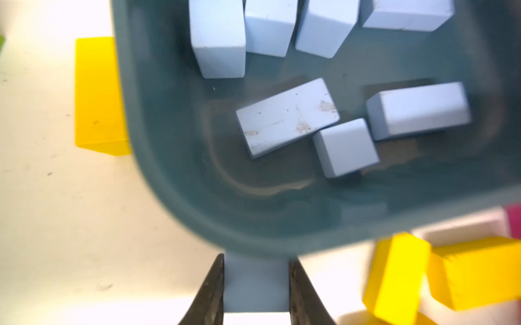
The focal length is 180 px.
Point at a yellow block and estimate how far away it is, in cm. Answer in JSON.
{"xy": [95, 93], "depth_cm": 9.5}
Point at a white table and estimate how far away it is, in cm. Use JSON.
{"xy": [56, 211], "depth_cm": 11.2}
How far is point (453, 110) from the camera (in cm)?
12.2
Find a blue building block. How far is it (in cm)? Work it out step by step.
Position in the image: (287, 114)
Edge pixels: (243, 135), (332, 100)
Size in the image = sqrt((332 - 243)^2 + (135 - 100)^2) = 96 px
Physical size: about 6.1 cm
Distance = focal length * physical size / size in the image = 180 * 6.1 / 96 = 11.4 cm
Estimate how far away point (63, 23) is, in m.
0.13
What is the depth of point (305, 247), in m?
0.06
